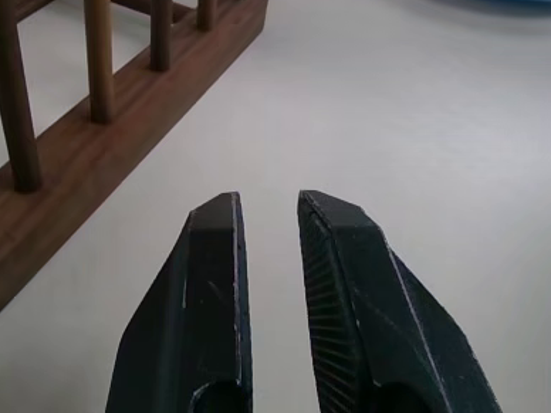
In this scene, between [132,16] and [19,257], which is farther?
[132,16]

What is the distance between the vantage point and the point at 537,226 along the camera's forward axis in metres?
0.21

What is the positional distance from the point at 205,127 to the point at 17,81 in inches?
3.80

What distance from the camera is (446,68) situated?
28.0cm

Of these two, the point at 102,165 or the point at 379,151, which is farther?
the point at 379,151

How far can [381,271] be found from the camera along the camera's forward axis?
0.246 ft

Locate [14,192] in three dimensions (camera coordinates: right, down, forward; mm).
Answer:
(-76, -4, 157)

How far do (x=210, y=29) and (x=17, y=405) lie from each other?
162mm

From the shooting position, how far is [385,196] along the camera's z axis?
0.21m

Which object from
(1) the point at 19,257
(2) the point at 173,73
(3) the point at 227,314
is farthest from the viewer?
(2) the point at 173,73

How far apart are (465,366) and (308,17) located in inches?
10.13

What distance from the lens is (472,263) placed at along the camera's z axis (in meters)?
0.20

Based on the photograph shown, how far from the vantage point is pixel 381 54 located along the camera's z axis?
27.9cm

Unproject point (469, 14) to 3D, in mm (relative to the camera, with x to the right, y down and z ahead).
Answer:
(111, -111, 326)

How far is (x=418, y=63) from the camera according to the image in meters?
0.28

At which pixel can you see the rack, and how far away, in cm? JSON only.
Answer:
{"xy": [36, 175], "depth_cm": 15.6}

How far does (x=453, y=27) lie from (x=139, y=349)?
0.966 ft

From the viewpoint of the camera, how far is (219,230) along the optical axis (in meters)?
0.08
